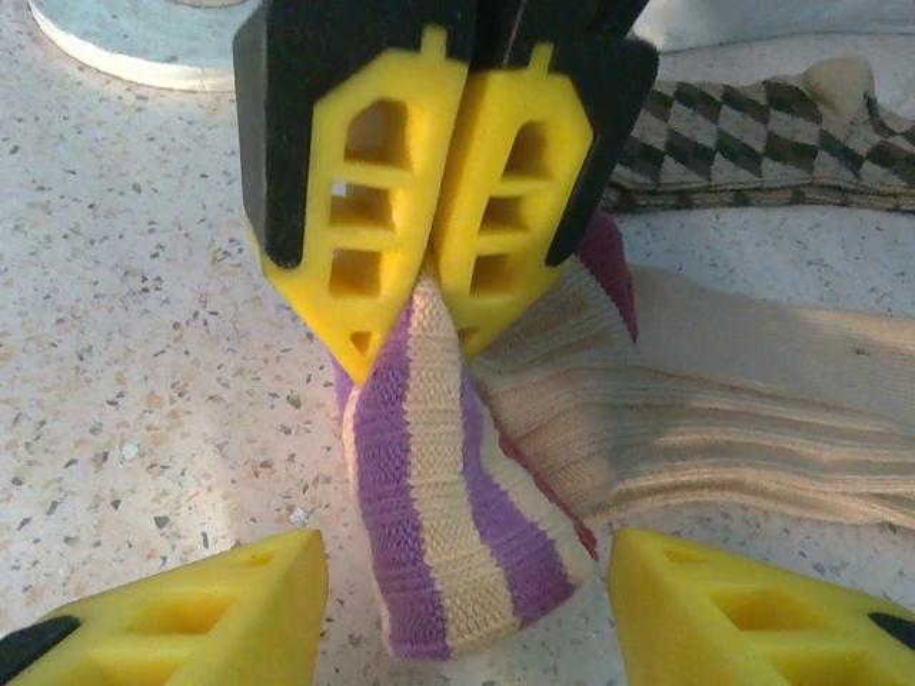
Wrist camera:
Quick one: fingertip distance to the argyle sock near <758, 136> (centimeters)? A rough figure will do. Leave out the unit.
=> 25
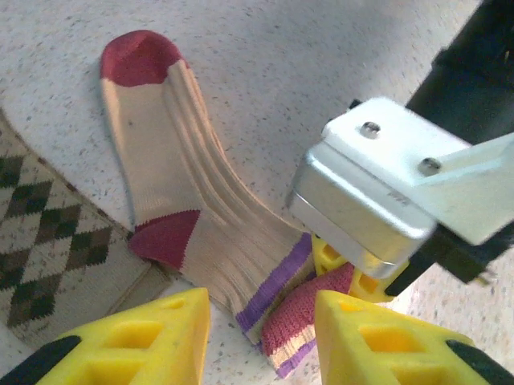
Quick one: fingertip distance to the tan sock near <181, 168> (centimeters)? A rough figure will do. Leave out the unit.
=> 16
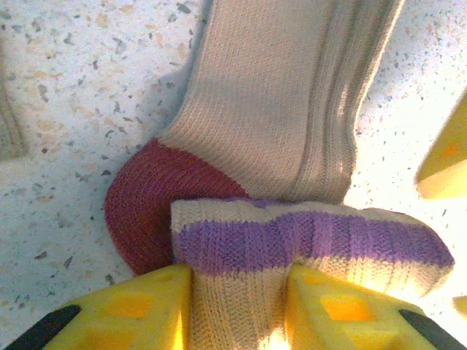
Quick one: fingertip distance to the tan sock near <292, 109> (centimeters)? A rough figure will do. Leave out the unit.
=> 7
